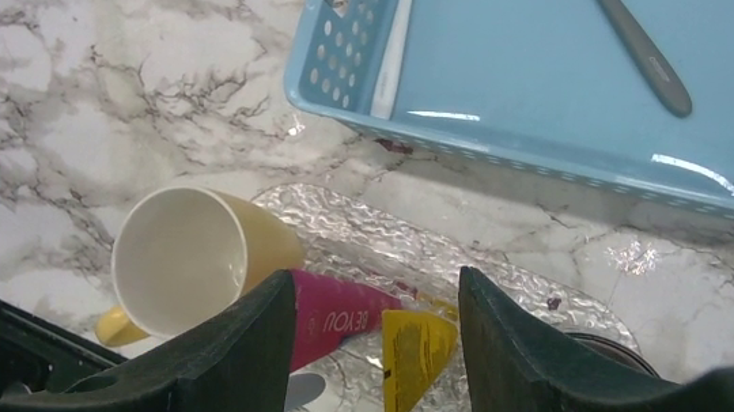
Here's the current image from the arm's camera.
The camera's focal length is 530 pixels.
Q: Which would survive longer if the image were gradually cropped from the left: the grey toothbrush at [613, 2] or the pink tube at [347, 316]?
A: The grey toothbrush.
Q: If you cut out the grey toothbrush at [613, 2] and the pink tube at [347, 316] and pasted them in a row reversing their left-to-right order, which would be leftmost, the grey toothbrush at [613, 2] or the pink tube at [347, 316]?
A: The grey toothbrush.
